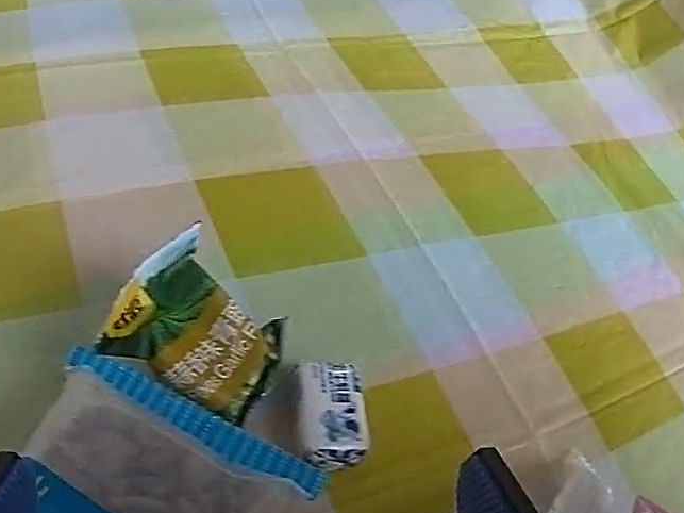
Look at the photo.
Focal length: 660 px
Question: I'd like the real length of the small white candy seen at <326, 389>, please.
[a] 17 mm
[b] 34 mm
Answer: b

